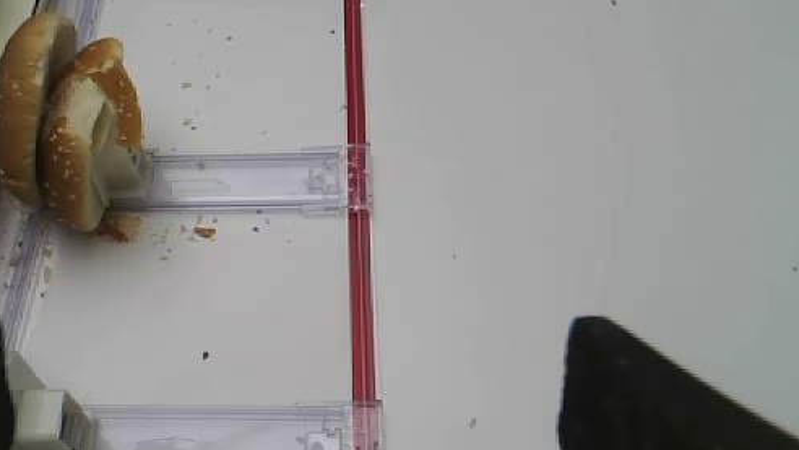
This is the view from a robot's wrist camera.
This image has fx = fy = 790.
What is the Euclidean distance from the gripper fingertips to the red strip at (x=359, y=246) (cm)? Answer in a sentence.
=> Right now, the red strip at (x=359, y=246) is 25.4 cm from the gripper tips.
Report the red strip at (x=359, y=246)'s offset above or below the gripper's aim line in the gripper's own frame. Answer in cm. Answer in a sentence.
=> The up/down move of the end effector in its own frame that lines it up with the red strip at (x=359, y=246) is 10.1 cm down.
